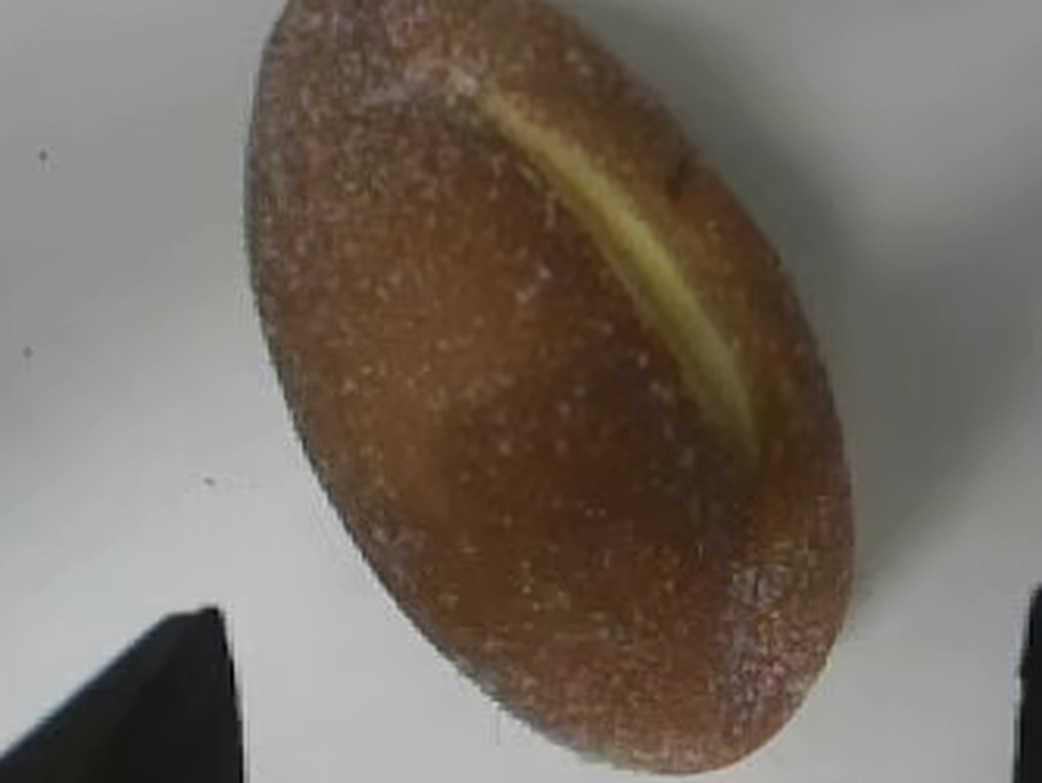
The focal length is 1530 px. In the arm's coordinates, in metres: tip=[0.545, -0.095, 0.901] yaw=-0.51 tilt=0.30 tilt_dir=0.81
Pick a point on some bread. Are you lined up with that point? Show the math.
Bread: pixel (522, 382)
Where the gripper would land: (582, 550)
Offset right in the image: about -0.006 m
Offset up in the image: about 0.019 m
Image right, in the arm's axes = (cos(yaw), sin(yaw)) = (cos(-0.51), sin(-0.51)) = (0.873, -0.488)
Image up, in the arm's axes = (-sin(yaw), cos(yaw)) = (0.488, 0.873)
Move = offset right * image right + offset up * image up = -0.006 * (0.873, -0.488) + 0.019 * (0.488, 0.873) = (0.004, 0.020) m
Target = tip + move = (0.545, -0.095) + (0.004, 0.020) = (0.549, -0.075) m
Distance to move = sqrt(0.004^2 + 0.020^2) = 0.02040 m
Lined up (within 0.02 m)? 0.02040 >= 0.02, so no
